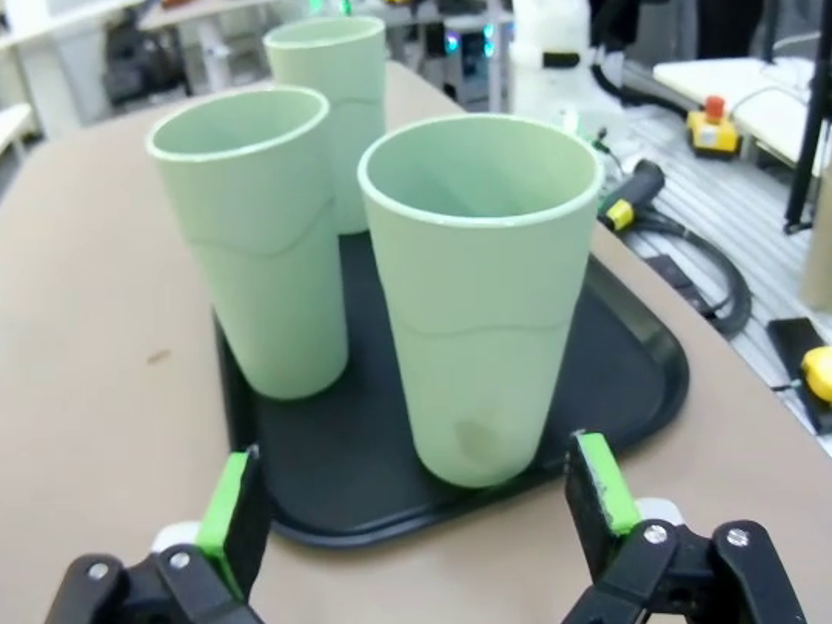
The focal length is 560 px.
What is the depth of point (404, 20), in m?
1.927
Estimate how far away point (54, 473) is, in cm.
28.3
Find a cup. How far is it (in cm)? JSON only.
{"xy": [479, 201], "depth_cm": 24.0}
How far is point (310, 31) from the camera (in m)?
0.407
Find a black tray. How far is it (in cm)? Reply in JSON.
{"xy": [350, 486], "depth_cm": 26.9}
